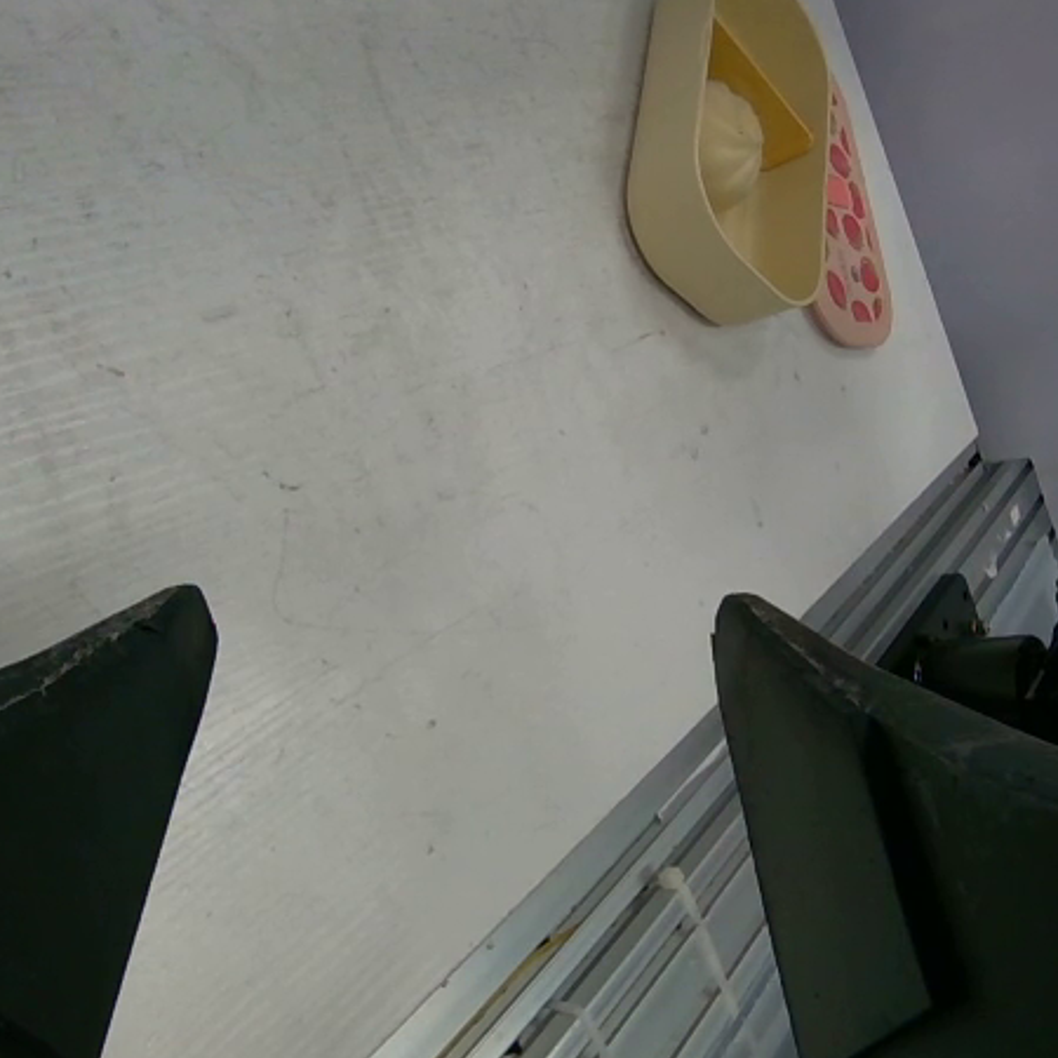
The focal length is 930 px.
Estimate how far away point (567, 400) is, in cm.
36.2
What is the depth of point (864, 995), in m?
0.090
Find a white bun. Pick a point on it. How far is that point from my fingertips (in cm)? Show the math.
Where the fingertips would meet: at (457, 613), depth ≈ 14.9 cm
White bun: at (727, 111), depth ≈ 41.3 cm
Forward = object depth - fingertip depth = 41.3 - 14.9 = 26.4 cm
Right of the fingertips ≈ 11.2 cm
Down from the fingertips ≈ -19.6 cm
Total distance = √(forward² + right² + down²) = √(26.4² + 11.2² + (-19.6)²) = 34.7 cm
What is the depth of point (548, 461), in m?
0.349
